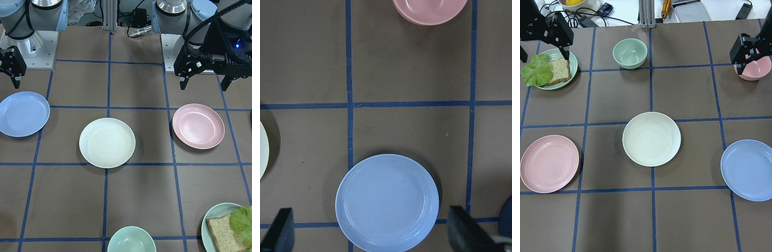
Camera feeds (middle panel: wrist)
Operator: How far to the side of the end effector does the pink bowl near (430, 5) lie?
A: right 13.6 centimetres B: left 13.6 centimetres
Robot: A
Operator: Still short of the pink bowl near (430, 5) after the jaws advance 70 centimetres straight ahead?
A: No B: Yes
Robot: A
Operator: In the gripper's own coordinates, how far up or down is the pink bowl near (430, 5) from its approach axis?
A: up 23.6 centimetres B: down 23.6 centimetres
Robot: A
